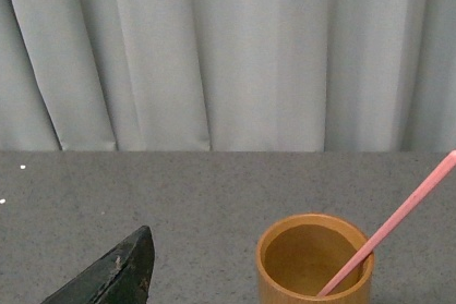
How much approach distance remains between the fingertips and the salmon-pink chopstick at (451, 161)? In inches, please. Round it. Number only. 4
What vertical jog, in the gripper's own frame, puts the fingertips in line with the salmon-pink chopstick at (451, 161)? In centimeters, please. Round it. 4 down
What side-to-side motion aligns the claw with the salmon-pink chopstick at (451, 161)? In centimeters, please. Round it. 7 right
